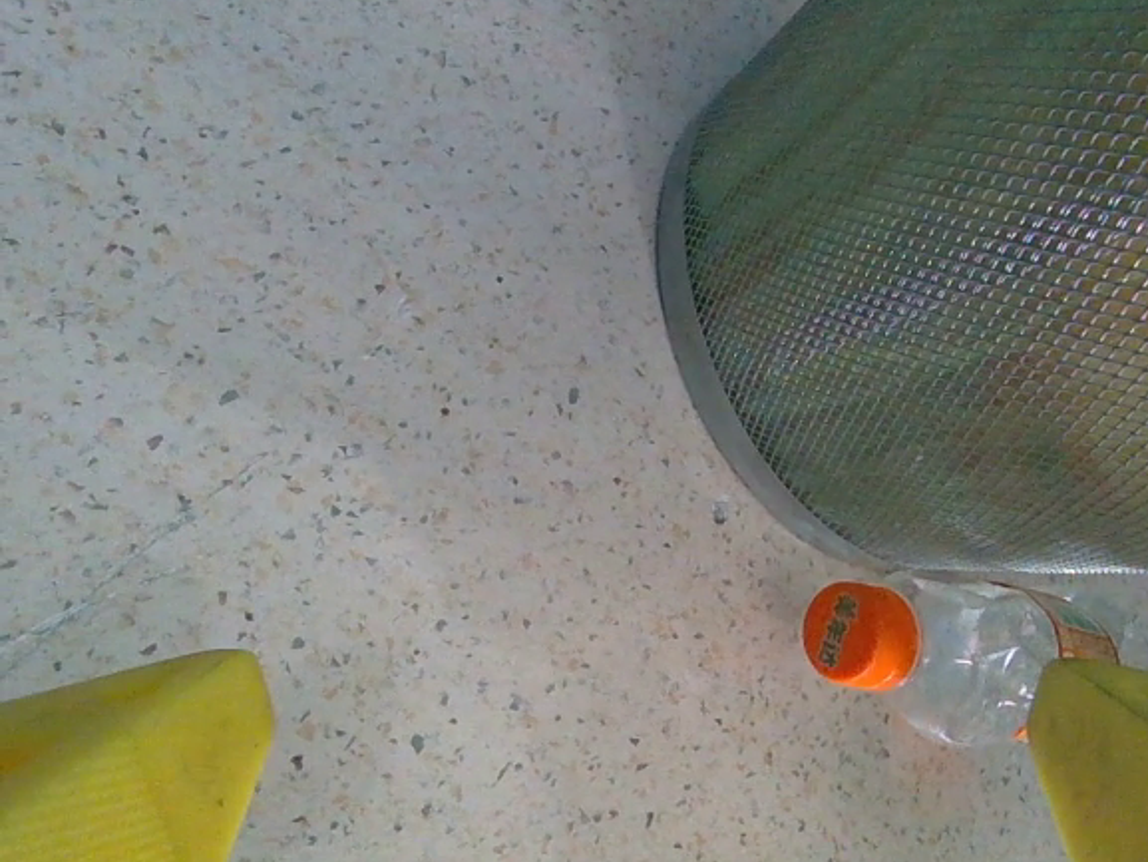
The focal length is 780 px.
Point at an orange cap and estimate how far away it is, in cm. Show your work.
Position in the image: (860, 626)
Edge pixels: (804, 636), (918, 636)
Apparent span = 918 - 804 = 114 px
Real span ≈ 3.3 cm
Distance from the camera = focal length · real span / apparent span = 780 · 3.3 / 114 = 22.6 cm
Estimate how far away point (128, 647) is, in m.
0.164
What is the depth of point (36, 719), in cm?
7.3
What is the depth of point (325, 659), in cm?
18.5
